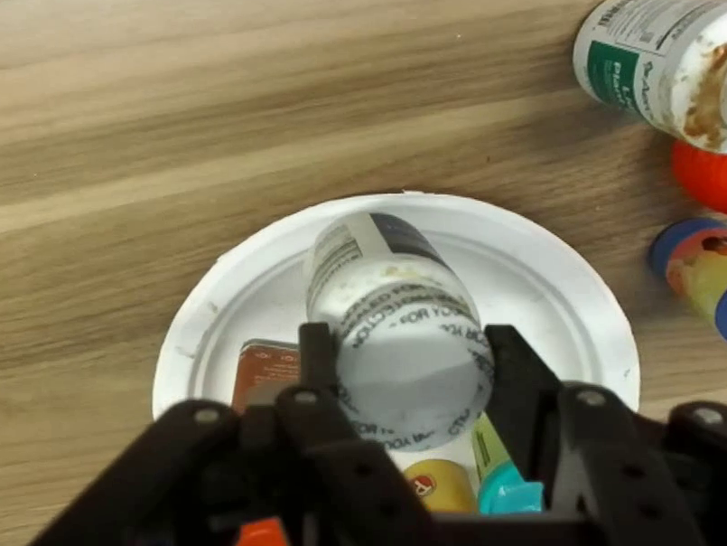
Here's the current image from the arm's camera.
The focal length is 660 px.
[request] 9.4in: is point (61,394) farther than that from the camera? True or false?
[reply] True
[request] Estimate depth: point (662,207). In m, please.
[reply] 0.294m
